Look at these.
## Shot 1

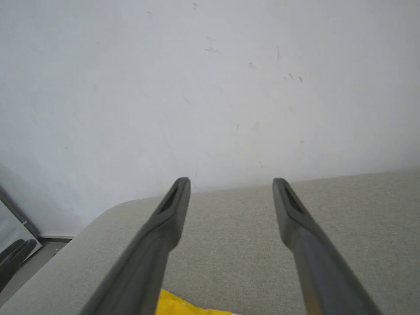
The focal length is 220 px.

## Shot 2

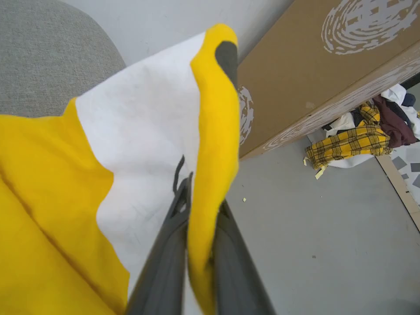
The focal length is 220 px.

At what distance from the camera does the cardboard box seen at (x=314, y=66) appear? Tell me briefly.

I'd estimate 0.51 m.

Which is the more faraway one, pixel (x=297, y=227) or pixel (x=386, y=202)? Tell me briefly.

Pixel (x=386, y=202) is the farther one.

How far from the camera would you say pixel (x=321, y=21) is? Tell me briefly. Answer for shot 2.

Estimated at 0.47 m.

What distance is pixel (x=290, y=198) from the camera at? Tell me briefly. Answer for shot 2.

0.86 m, roughly.

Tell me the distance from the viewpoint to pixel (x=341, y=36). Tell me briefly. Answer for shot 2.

About 0.46 m from the camera.

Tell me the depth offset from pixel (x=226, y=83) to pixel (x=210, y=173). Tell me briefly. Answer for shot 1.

Roughly 0.18 m farther from the camera.

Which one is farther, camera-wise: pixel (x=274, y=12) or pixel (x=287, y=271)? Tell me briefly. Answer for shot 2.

Farther: pixel (x=287, y=271)

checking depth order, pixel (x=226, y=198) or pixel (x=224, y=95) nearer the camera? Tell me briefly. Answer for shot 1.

Pixel (x=226, y=198) is closest.

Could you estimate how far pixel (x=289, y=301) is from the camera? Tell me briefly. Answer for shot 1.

It's about 0.23 m away.

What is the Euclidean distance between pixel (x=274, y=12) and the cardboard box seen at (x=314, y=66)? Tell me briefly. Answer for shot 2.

That's roughly 0.19 m.

